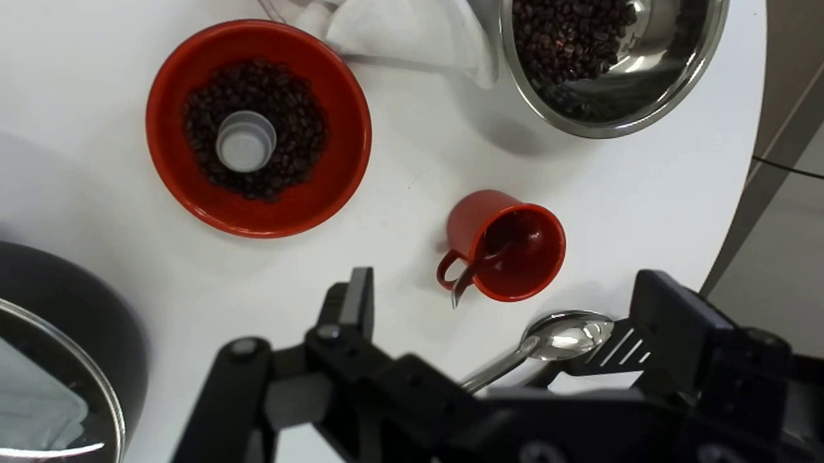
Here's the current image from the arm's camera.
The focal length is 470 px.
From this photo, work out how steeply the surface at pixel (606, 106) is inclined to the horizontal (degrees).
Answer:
67 degrees
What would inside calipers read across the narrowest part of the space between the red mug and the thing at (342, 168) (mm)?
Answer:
104 millimeters
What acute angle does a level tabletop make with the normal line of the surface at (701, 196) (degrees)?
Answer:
90 degrees
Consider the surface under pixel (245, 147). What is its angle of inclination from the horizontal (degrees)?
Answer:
8 degrees
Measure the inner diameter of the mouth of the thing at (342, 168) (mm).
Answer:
151 millimeters
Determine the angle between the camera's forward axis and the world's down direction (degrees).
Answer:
23 degrees
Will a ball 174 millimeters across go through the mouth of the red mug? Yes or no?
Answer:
no
